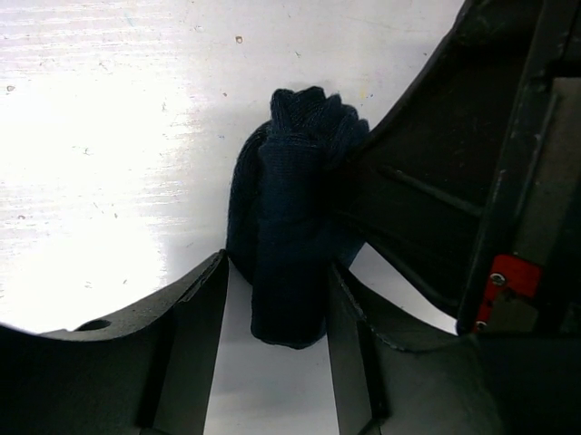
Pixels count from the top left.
the navy sock z distance from camera - 0.13 m
